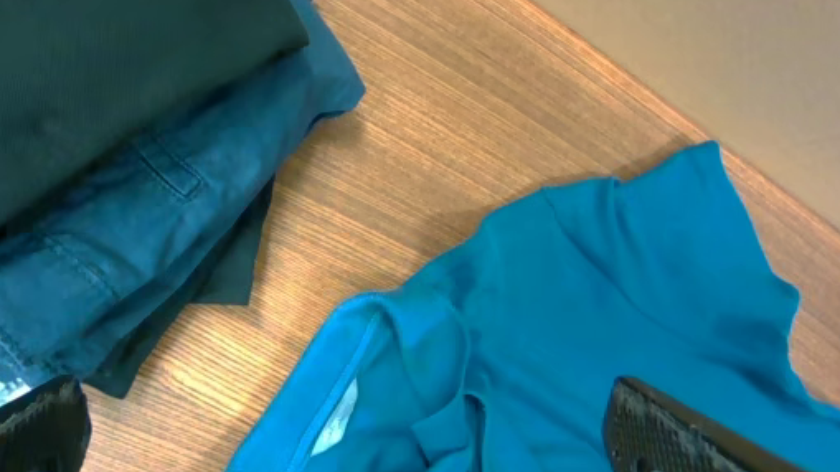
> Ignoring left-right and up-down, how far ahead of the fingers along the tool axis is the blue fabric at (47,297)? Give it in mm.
95mm or so.
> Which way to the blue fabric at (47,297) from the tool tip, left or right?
Left, no doubt.
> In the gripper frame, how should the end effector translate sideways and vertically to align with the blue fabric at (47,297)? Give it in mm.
Go 114mm to the left and 45mm down.
